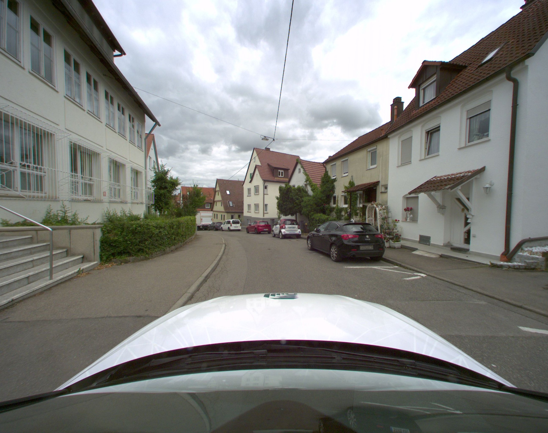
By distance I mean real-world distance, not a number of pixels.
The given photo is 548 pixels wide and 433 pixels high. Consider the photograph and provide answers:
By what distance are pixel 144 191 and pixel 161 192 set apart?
726cm

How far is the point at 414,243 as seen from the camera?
9.50 metres

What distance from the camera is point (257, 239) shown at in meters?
15.3

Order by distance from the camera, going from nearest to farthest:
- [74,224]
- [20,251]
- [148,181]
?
1. [20,251]
2. [74,224]
3. [148,181]

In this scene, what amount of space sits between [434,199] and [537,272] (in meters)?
3.82

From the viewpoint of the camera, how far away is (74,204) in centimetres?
723

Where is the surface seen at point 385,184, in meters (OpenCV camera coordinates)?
(6.34, -1.77, 12.09)

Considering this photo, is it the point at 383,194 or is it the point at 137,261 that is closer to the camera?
the point at 137,261

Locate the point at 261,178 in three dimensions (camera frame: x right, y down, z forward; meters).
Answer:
(-2.53, -5.49, 31.29)

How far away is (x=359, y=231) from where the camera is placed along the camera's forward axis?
6901mm

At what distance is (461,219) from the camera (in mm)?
7919

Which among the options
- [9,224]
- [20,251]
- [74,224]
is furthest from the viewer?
[74,224]

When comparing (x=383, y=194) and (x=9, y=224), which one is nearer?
(x=9, y=224)

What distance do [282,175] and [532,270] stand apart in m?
33.1

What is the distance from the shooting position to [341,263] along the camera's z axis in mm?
6797

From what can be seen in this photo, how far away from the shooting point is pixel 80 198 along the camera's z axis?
787 cm

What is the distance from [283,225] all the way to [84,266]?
12.0m

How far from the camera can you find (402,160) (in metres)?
10.9

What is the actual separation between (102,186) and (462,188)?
44.3ft

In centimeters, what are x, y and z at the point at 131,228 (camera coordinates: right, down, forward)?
(-441, 39, 618)

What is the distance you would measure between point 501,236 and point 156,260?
10900mm

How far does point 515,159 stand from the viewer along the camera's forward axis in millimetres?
6067

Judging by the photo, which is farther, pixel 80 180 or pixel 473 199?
pixel 473 199
